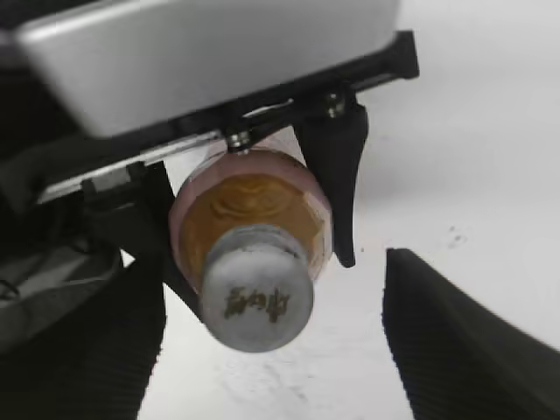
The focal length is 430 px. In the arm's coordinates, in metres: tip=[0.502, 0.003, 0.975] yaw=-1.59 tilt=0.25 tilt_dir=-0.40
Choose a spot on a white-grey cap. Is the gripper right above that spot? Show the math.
White-grey cap: pixel (255, 290)
Spot straight below the gripper: (278, 284)
Offset right in the image ≈ -0.007 m
Offset up in the image ≈ 0.006 m
Image right, in the arm's axes = (cos(yaw), sin(yaw)) = (cos(-1.59), sin(-1.59)) = (-0.019, -1.000)
Image up, in the arm's axes = (-sin(yaw), cos(yaw)) = (1.000, -0.019)
Move = offset right × image right + offset up × image up = -0.007 × (-0.019, -1.000) + 0.006 × (1.000, -0.019) = (0.006, 0.007) m
Goal = tip + move = (0.502, 0.003) + (0.006, 0.007) = (0.508, 0.010) m
Distance to move = √(0.006² + 0.007²) = 0.009 m
Lined up (within 0.02 m)? 0.009 < 0.02, so yes
